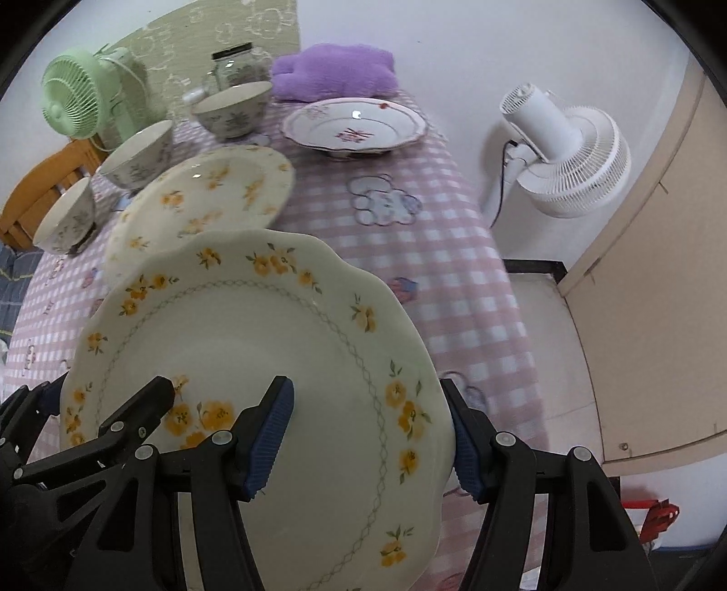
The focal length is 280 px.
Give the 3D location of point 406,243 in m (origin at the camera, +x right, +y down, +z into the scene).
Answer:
(0.037, -0.056, 0.221)

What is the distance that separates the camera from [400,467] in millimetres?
92

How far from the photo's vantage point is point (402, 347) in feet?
0.35

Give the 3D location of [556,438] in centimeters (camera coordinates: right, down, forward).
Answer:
(72.9, 47.2, 77.6)

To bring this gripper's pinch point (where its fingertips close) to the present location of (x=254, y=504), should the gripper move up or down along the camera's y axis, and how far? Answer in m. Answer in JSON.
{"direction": "down", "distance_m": 0.053}

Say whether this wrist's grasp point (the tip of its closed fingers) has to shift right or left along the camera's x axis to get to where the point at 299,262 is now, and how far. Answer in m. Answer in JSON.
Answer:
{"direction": "left", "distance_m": 0.031}

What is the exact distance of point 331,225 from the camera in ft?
0.76

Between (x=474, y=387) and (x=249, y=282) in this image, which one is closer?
(x=249, y=282)

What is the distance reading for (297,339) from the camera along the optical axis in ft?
0.43

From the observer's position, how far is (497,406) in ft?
0.52

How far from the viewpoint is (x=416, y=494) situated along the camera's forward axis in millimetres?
82

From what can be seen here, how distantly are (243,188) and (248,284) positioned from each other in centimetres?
16.1

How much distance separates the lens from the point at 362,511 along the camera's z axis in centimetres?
9.2

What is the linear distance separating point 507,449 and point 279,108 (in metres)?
0.53

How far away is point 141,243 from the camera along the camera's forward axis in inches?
8.27

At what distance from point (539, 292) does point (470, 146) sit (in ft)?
2.56

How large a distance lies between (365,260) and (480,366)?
0.376 ft

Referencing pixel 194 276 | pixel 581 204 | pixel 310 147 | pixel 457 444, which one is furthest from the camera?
pixel 581 204

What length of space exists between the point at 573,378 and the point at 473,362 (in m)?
1.08

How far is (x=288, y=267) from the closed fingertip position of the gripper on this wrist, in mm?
70

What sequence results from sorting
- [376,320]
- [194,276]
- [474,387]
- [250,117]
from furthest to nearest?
[250,117] → [474,387] → [194,276] → [376,320]

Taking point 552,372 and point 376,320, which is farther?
point 552,372

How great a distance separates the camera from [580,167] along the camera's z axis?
0.33m

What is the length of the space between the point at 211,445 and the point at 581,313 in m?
1.31

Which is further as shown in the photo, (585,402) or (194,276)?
(585,402)

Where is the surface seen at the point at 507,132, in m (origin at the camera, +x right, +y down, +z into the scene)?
(0.365, -0.446, 0.521)

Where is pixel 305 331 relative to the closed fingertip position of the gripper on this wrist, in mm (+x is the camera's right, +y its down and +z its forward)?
(-28, -27, 3)
